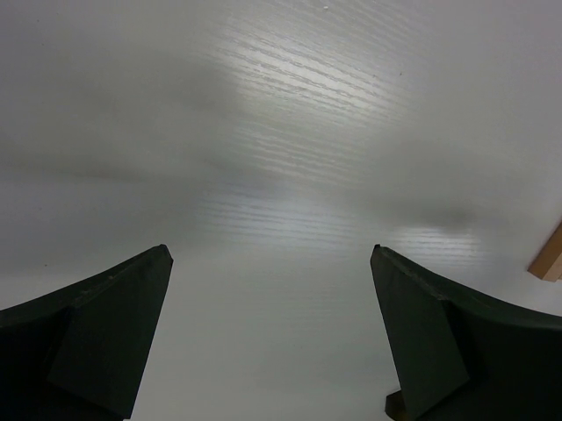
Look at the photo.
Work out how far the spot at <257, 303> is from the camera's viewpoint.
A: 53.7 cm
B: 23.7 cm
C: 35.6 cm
B
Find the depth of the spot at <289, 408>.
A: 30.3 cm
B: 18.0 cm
A
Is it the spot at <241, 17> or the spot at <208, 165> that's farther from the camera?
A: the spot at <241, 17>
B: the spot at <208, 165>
B
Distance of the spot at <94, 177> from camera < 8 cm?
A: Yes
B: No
B
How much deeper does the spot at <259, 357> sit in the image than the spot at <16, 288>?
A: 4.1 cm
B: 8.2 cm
B
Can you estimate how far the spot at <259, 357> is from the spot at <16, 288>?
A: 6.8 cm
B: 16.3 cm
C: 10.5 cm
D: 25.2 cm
B
